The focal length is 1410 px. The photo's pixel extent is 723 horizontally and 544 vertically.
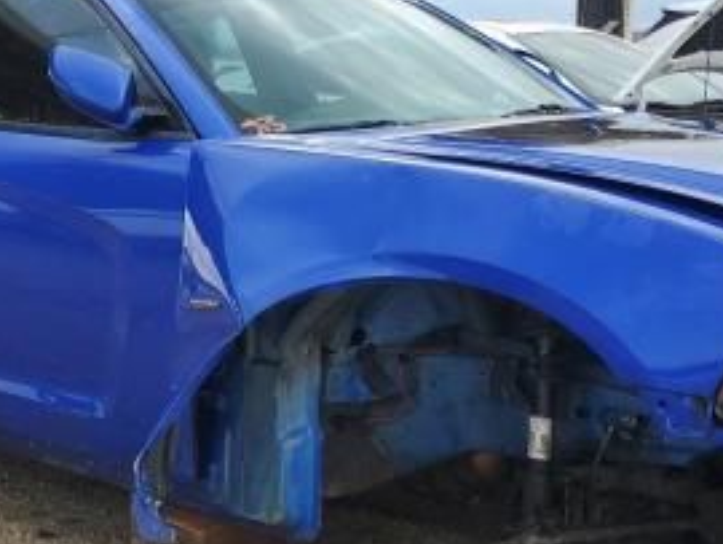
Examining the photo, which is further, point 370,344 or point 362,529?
point 362,529

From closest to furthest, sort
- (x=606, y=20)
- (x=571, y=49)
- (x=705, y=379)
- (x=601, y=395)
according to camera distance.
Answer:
(x=705, y=379)
(x=601, y=395)
(x=571, y=49)
(x=606, y=20)

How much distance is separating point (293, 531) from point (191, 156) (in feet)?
2.76

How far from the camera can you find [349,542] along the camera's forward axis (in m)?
3.86

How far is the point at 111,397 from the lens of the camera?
10.7ft

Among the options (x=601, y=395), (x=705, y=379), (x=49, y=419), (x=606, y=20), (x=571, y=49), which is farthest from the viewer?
(x=606, y=20)

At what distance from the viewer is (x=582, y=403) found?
2.82 meters

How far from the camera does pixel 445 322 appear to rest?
293cm

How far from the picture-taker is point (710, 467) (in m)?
2.75

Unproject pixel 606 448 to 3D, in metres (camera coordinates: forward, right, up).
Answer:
(2.80, 0.49, -0.35)

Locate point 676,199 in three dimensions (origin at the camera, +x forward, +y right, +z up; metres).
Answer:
(2.56, 0.57, 0.13)

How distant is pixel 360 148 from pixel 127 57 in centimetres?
76

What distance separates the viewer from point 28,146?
11.4 feet

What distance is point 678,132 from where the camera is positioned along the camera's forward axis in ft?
11.6

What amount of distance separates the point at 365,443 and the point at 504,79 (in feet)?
4.32

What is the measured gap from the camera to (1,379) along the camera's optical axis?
3.54 meters

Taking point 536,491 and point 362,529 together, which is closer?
point 536,491

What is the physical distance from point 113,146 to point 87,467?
31.3 inches

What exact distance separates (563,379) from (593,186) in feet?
1.30

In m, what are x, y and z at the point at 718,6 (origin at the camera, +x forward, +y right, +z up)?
(4.03, 1.01, 0.75)

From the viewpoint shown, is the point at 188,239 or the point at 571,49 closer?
the point at 188,239

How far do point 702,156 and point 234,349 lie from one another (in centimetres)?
108

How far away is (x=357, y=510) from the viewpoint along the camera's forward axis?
13.4 feet
